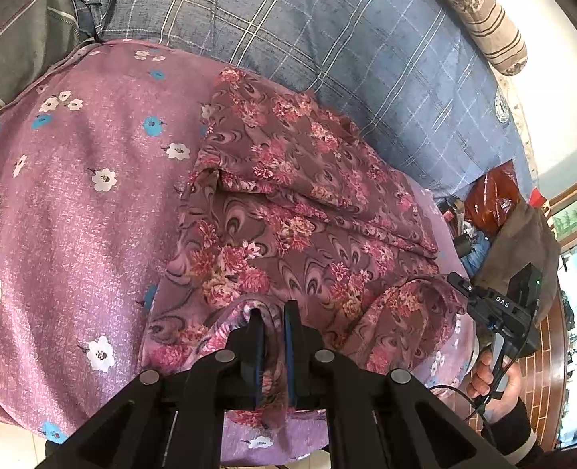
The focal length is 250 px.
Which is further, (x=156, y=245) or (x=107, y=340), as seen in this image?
(x=156, y=245)

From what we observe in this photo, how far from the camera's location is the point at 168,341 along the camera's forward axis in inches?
5.05

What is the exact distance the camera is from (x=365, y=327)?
0.693 ft

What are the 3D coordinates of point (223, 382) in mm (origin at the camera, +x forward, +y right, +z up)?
(68, -21, -48)

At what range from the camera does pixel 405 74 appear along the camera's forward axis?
1.187ft

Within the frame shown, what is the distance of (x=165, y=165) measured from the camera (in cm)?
18.4

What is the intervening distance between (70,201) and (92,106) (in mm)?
115

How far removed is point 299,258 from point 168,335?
0.13 m

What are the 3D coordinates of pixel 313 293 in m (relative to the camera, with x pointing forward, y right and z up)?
(0.211, 0.022, -0.051)

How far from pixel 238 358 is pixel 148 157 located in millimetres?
181

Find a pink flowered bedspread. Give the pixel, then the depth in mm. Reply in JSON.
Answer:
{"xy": [67, 221], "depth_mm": 123}

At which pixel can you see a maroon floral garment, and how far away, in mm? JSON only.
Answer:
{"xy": [288, 221], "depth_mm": 226}

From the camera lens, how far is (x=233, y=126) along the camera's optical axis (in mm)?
220

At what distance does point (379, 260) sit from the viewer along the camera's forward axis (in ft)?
0.95

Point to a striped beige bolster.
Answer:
[484, 25]

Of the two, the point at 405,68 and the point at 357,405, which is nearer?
the point at 357,405

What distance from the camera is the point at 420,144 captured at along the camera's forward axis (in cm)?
48.5

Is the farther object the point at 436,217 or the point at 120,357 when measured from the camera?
the point at 436,217

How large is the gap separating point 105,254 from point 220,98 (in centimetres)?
19.9

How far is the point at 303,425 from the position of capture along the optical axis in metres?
0.18
